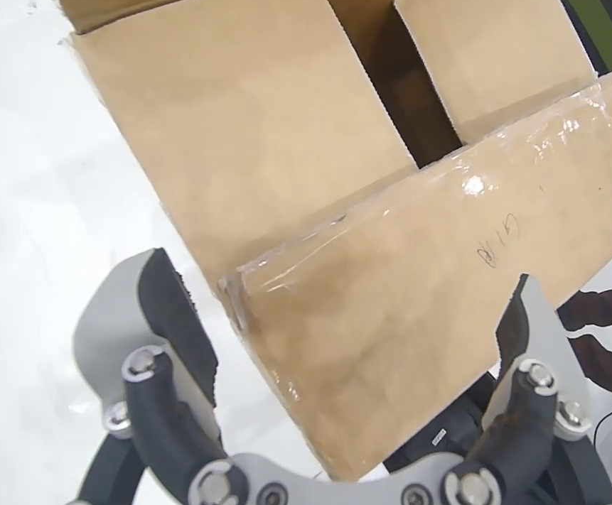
Operator: What depth does the camera see the surface at (451, 225) at?
Robot: 173 millimeters
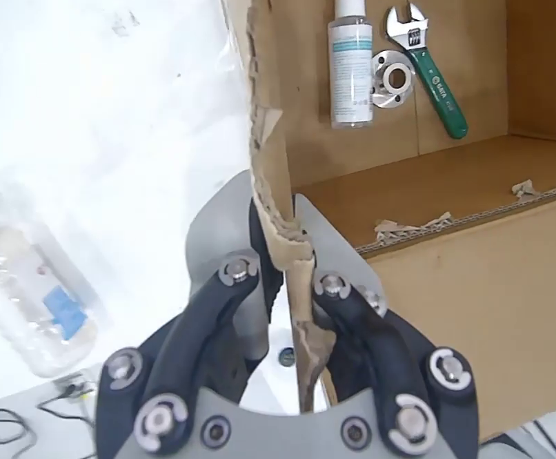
Operator: What depth does the camera see the surface at (105, 142) at?
Robot: 313 millimeters
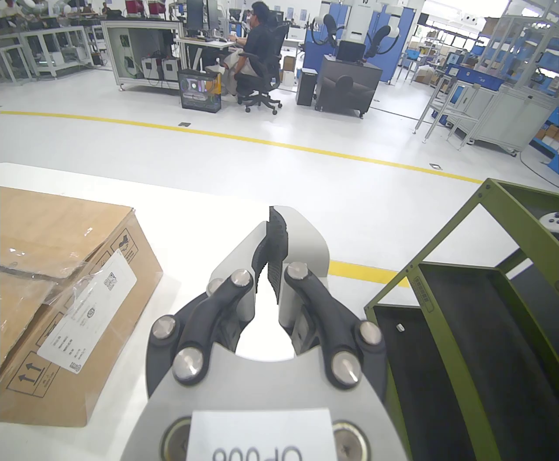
Operator: What depth does the camera see the surface at (401, 216) at?
Robot: 1436 millimeters
